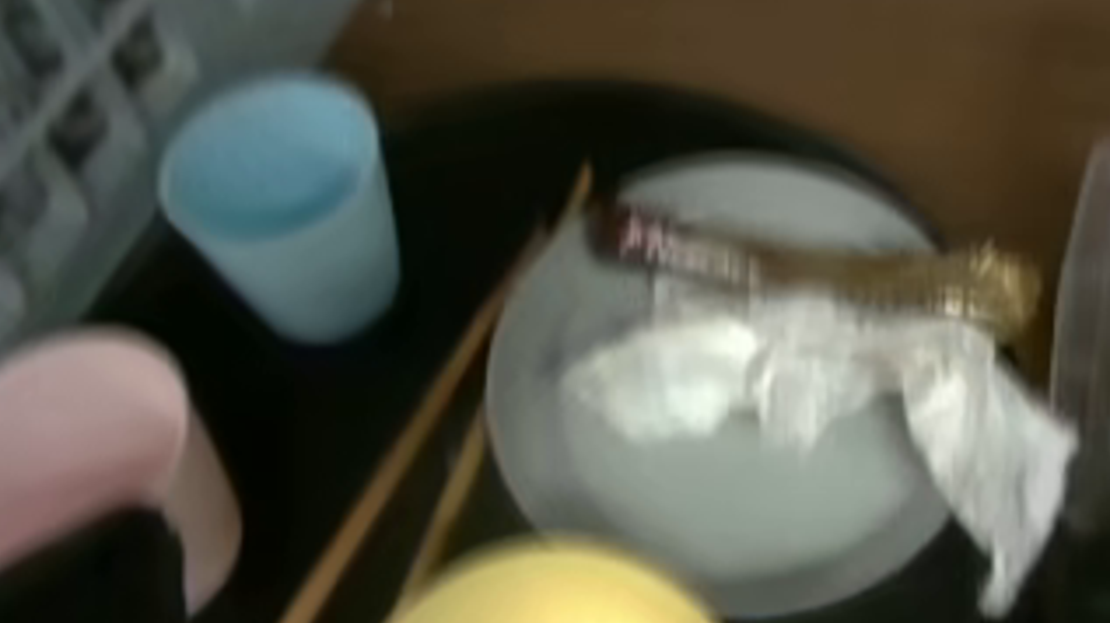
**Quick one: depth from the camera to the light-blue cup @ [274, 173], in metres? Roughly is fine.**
0.44

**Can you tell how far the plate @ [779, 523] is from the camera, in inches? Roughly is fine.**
16

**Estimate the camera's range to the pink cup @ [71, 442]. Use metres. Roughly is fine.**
0.36

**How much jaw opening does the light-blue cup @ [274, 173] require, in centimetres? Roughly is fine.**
10

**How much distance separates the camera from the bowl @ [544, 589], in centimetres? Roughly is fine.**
36

